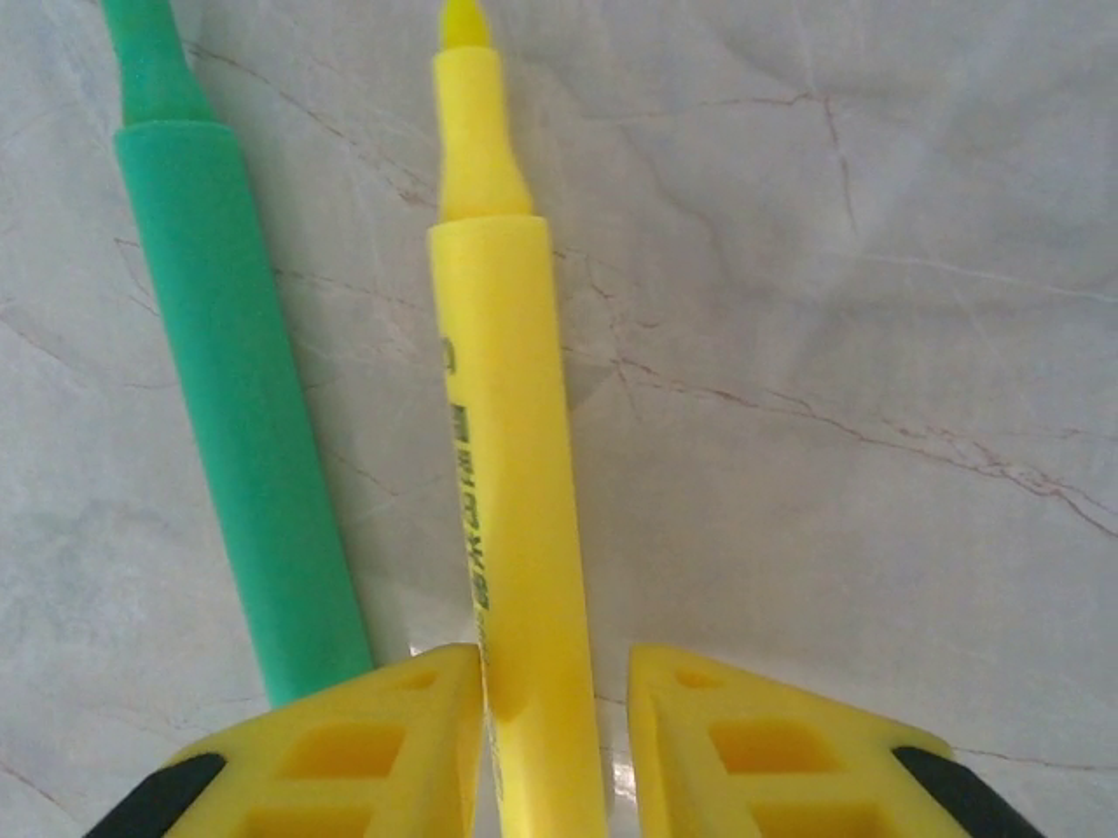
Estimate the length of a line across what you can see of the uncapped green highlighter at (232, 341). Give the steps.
Actual size ~ 1.5 cm
Edges: (174, 357), (285, 327)
Size in pixels = sqrt((285 - 174)**2 + (357 - 327)**2) = 115 px
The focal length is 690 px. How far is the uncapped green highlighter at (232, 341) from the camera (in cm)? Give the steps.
Depth = focal length * actual size / size in pixels = 690 * 1.5 / 115 = 9.0 cm
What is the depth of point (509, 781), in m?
0.093
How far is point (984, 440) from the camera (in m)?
0.087
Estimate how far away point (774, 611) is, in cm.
9.6
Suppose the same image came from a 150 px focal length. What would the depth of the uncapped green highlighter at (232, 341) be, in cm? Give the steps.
Depth = focal length * actual size / size in pixels = 150 * 1.5 / 115 = 2.0 cm
